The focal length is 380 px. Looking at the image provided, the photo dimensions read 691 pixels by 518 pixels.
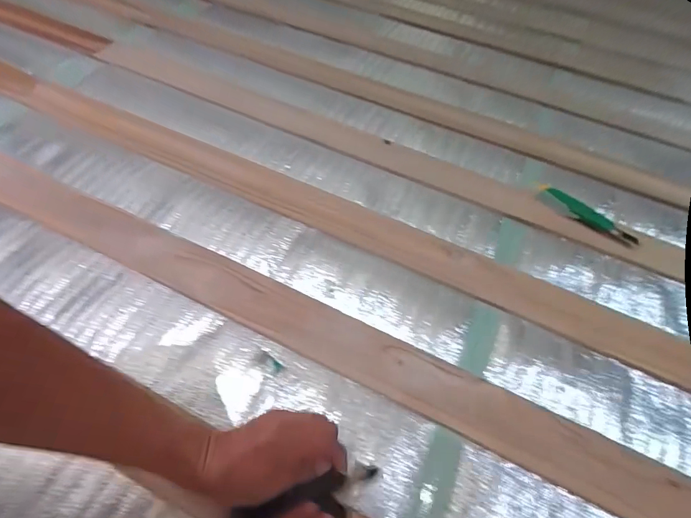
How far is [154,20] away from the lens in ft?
3.40

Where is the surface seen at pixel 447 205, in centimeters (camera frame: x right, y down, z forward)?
(18.5, -9.8, 70.1)

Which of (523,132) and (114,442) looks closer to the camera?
(114,442)

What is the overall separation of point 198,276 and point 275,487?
0.34 m

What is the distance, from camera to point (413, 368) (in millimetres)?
522

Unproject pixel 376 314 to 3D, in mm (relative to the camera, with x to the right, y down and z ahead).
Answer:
(47, 82, 570)

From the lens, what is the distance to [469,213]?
689 mm

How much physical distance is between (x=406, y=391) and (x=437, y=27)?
95.4cm

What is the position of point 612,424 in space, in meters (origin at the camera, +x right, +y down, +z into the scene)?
(0.346, 0.214, 0.499)

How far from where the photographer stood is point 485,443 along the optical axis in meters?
0.47

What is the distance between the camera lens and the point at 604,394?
51.6 centimetres

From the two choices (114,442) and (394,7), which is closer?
(114,442)

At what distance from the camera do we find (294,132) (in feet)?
2.69

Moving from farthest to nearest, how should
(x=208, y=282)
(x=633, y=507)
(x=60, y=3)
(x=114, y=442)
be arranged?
(x=60, y=3) → (x=208, y=282) → (x=633, y=507) → (x=114, y=442)

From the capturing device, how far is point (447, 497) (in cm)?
44.1

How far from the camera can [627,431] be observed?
49.5cm

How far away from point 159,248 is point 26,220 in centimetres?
23.5

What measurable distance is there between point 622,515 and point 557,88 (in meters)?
0.87

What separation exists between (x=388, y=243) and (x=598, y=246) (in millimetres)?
355

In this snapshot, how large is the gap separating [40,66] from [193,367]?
91.7cm

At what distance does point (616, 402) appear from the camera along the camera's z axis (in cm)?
51.1

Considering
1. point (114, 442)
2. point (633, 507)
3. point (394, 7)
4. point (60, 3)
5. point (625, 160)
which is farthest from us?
point (60, 3)

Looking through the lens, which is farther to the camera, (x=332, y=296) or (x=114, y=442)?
(x=332, y=296)
